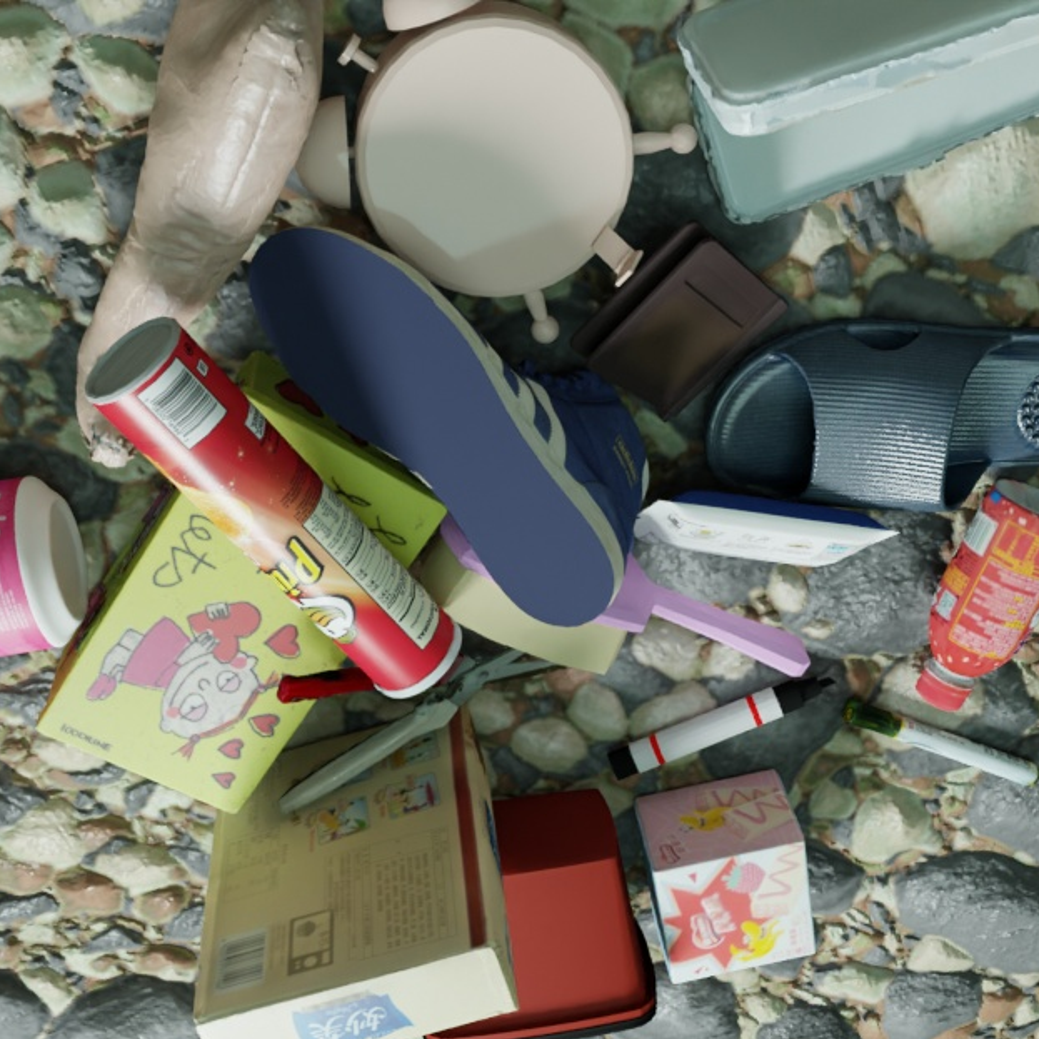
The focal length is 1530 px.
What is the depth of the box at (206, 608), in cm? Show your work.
Opposite edges: (345, 433), (124, 770)
Actual span across the line of sight ~ 21.3 cm
Apparent span = sqrt((345 - 124)**2 + (770 - 433)**2) = 403 px
Depth = focal length * actual span / apparent span = 1530 * 21.3 / 403 = 80.9 cm
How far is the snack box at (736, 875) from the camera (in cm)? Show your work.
Opposite edges: (710, 781), (748, 968)
Actual span across the line of sight ~ 11.9 cm
Apparent span = sqrt((748 - 710)**2 + (968 - 781)**2) = 191 px
Depth = focal length * actual span / apparent span = 1530 * 11.9 / 191 = 95.3 cm
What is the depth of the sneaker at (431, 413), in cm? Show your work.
Opposite edges: (269, 238), (621, 588)
Actual span across the line of sight ~ 24.8 cm
Apparent span = sqrt((621 - 269)**2 + (588 - 238)**2) = 496 px
Depth = focal length * actual span / apparent span = 1530 * 24.8 / 496 = 76.5 cm
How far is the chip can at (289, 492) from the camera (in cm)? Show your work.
Opposite edges: (114, 343), (445, 674)
Actual span across the line of sight ~ 21.8 cm
Apparent span = sqrt((445 - 114)**2 + (674 - 343)**2) = 468 px
Depth = focal length * actual span / apparent span = 1530 * 21.8 / 468 = 71.3 cm
